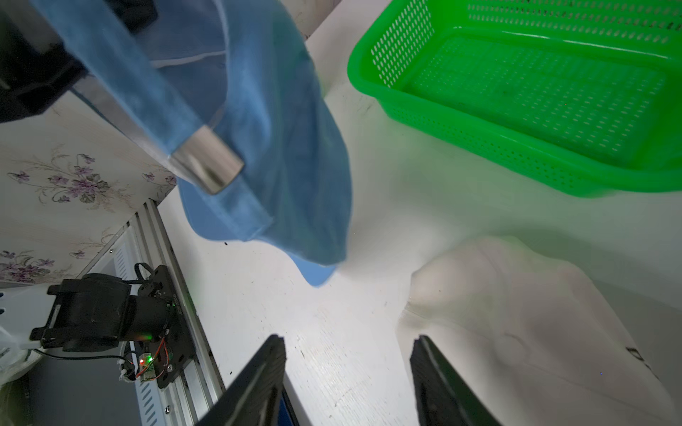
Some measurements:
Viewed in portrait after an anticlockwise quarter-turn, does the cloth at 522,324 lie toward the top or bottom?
top

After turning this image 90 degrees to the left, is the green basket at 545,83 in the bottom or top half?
top

